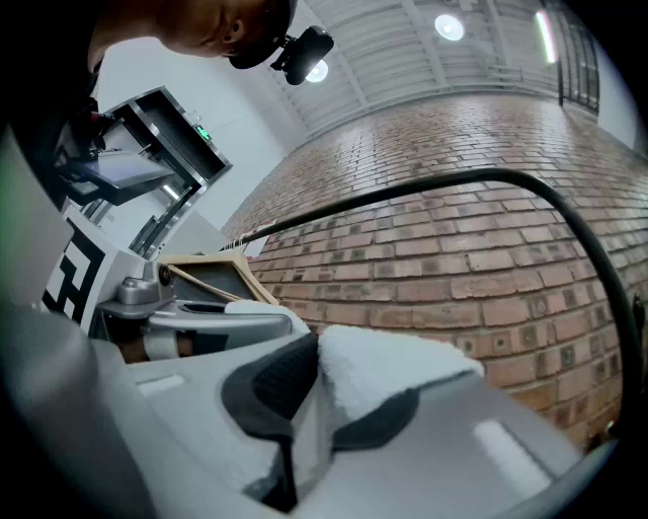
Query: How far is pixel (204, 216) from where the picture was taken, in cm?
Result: Approx. 167.7 cm.
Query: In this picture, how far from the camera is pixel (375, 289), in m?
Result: Approx. 0.374 m.
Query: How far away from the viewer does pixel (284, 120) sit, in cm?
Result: Approx. 284.9 cm.
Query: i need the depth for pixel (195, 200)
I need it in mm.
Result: Approx. 1585 mm.
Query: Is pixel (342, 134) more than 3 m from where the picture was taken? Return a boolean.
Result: False
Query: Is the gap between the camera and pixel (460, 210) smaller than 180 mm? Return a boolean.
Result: False
